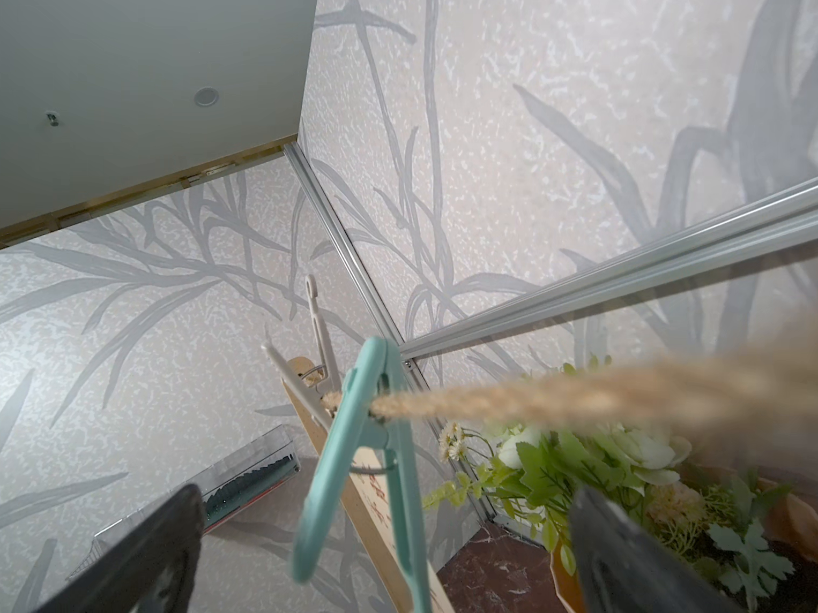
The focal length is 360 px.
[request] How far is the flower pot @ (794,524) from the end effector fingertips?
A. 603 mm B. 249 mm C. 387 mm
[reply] C. 387 mm
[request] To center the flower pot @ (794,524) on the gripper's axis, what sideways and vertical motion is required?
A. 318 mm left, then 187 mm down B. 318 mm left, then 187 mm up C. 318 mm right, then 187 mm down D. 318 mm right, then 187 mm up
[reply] C. 318 mm right, then 187 mm down
